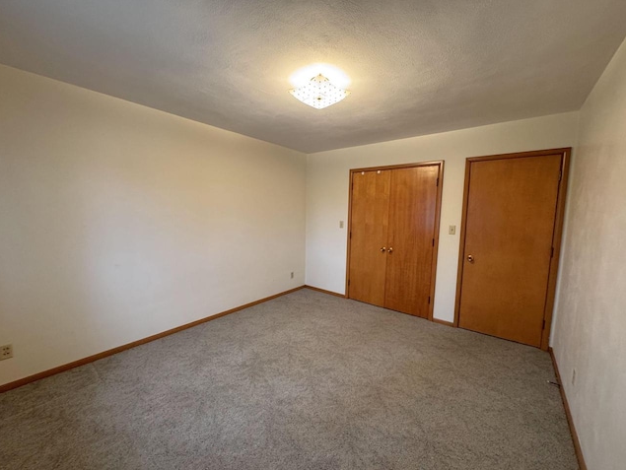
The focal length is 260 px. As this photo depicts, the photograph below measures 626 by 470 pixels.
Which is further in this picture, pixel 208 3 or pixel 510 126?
pixel 510 126

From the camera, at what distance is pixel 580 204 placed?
2088 millimetres

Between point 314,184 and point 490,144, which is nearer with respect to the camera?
point 490,144

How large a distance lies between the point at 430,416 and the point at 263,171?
11.0 feet

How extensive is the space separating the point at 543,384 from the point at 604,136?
76.7 inches

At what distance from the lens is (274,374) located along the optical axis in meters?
2.23

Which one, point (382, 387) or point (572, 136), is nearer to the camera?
point (382, 387)

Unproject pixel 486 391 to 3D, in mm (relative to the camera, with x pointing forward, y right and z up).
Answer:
(2056, 1390, -1256)

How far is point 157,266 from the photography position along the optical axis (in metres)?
2.75

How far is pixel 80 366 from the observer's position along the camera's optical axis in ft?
7.47

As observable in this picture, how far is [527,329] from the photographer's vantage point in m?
2.77

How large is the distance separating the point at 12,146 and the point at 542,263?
4.77 m

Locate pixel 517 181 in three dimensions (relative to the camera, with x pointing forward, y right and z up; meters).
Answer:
(2.75, 2.19, 0.57)

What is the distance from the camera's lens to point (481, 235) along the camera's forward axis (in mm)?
2963

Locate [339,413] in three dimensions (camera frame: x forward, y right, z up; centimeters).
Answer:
(182, 19, -126)

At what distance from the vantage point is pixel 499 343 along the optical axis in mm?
2825

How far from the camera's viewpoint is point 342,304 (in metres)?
3.92

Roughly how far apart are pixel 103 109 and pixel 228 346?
253cm

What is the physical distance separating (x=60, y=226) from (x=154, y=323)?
4.19 feet

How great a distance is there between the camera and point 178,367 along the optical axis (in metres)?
2.31

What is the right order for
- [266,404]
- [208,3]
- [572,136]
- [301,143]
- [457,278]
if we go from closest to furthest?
1. [208,3]
2. [266,404]
3. [572,136]
4. [457,278]
5. [301,143]

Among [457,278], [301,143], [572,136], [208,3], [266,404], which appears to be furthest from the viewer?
[301,143]

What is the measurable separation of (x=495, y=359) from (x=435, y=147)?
245 cm
